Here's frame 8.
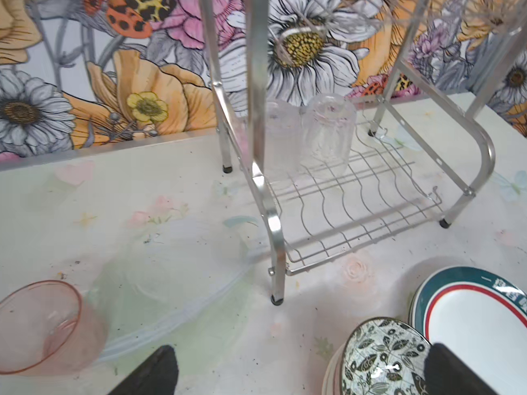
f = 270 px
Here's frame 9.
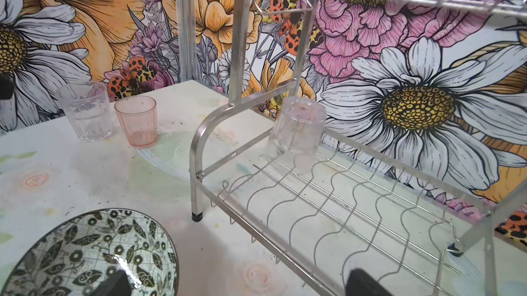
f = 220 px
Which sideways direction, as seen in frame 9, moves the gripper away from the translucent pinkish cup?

Right.

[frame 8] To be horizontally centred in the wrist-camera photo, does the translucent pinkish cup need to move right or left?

Right.

